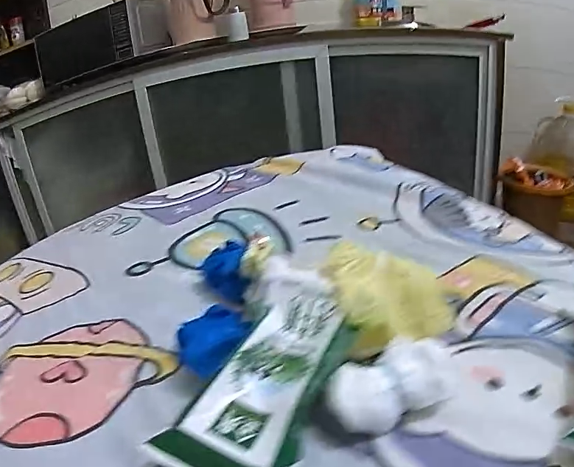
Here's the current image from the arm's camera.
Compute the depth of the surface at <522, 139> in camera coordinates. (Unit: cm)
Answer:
173.6 cm.
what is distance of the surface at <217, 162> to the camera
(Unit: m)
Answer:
1.447 m.
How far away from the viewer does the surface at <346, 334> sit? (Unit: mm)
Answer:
265 mm.
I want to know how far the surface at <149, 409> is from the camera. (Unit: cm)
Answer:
27.7 cm.
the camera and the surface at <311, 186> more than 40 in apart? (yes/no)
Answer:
No.
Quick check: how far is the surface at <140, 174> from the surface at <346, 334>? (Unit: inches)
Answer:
55.0 in.
